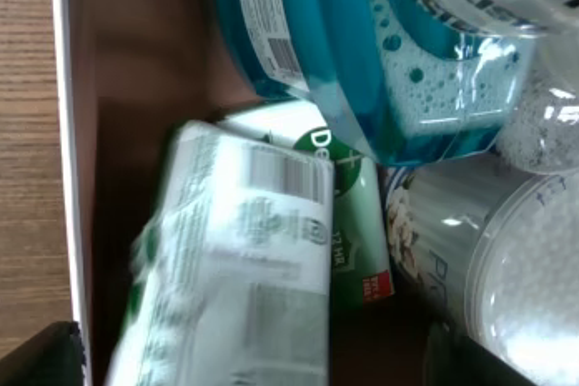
EE-frame delta to the mouthwash bottle @ (x=343, y=40) (meters) ... 0.015 to the right / 0.051 up / 0.017 forward
the box @ (x=168, y=82) forward distance from tips along the approach axis (meters) ... 0.127
the box @ (x=168, y=82) L/R of the jaws ... left
the green packet @ (x=287, y=123) left/right of gripper ... right
the green packet @ (x=287, y=123) axial distance ahead of gripper (meters) ... 0.110
